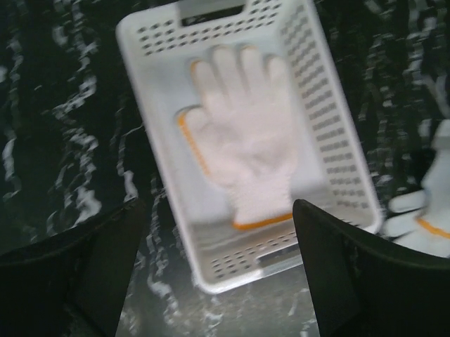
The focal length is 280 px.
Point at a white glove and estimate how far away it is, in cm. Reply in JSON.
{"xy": [240, 135], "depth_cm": 35.2}
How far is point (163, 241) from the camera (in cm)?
35.1
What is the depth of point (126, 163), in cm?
35.1
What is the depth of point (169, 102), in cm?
35.5
